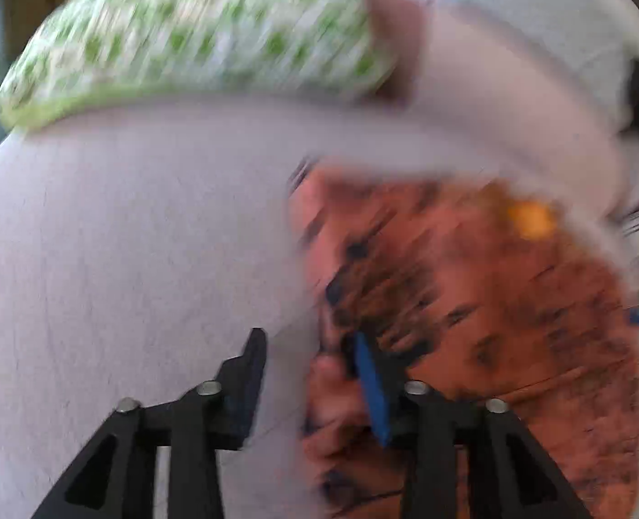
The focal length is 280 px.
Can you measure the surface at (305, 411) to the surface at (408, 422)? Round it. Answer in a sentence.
The segment joining the surface at (305, 411) and the surface at (408, 422) has a length of 7 centimeters.
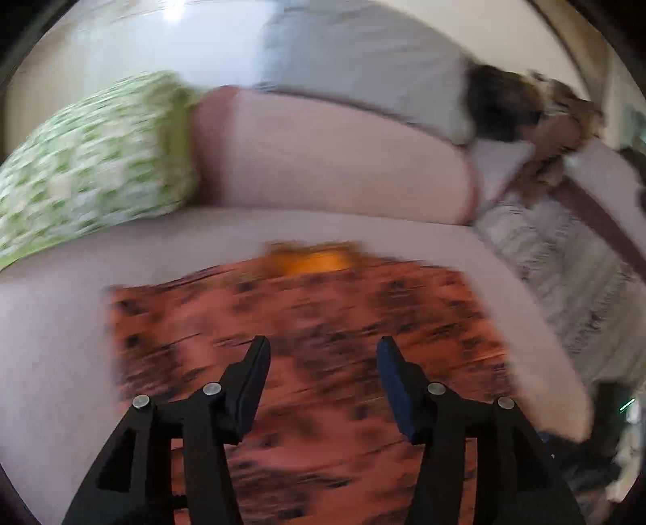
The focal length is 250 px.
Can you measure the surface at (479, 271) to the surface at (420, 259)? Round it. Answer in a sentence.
The segment joining the surface at (479, 271) and the surface at (420, 259) has a length of 18 centimeters.
